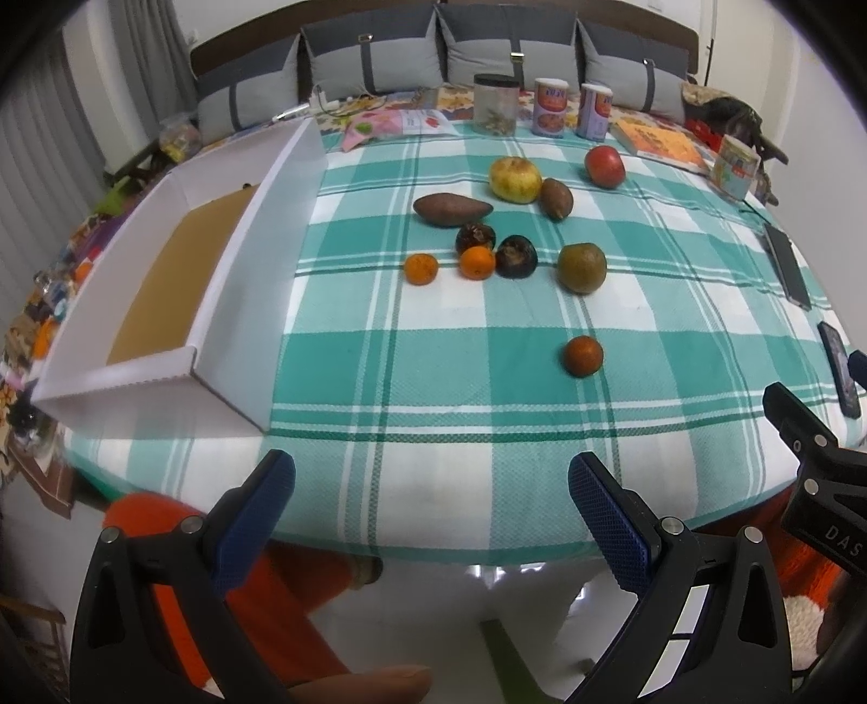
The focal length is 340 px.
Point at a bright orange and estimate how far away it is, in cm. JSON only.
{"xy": [477, 262], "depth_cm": 29.2}
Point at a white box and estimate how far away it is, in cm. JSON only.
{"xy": [209, 387], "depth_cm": 17.4}
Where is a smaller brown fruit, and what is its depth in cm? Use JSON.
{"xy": [582, 353], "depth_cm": 23.2}
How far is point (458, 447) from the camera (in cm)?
22.8
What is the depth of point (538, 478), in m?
0.210
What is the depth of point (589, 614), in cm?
55.3
